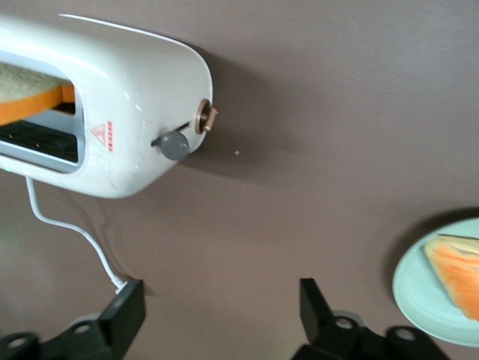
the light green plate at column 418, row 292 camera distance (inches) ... 15
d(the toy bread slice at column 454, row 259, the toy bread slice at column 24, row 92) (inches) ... 18
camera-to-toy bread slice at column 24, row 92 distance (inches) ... 8
